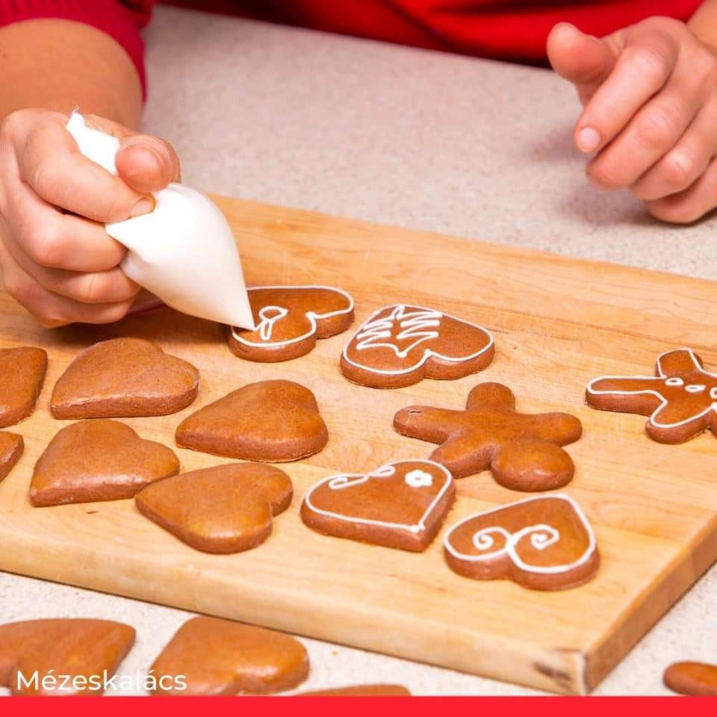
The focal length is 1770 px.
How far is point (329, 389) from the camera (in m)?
0.924
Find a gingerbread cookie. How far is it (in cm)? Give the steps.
Position in the image: (497, 438)
Edge pixels: (393, 417), (571, 459)
Apparent span = sqrt((571 - 393)^2 + (459 - 417)^2) = 183 px
Real span ≈ 8.8 cm
Distance = focal length * real span / apparent span = 1770 * 8.8 / 183 = 85.1 cm
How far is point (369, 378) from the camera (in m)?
0.920
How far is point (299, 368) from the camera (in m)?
0.944
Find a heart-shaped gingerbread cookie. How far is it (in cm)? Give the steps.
Position in the image: (526, 544)
Edge pixels: (444, 544), (596, 544)
Apparent span = 596 - 444 = 152 px
Real span ≈ 6.7 cm
Distance = focal length * real span / apparent span = 1770 * 6.7 / 152 = 78.0 cm
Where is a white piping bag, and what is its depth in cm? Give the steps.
Position in the image: (175, 243)
Edge pixels: (69, 118), (252, 328)
Apparent span = sqrt((252 - 69)^2 + (328 - 118)^2) = 279 px
Real span ≈ 14.4 cm
Distance = focal length * real span / apparent span = 1770 * 14.4 / 279 = 91.4 cm
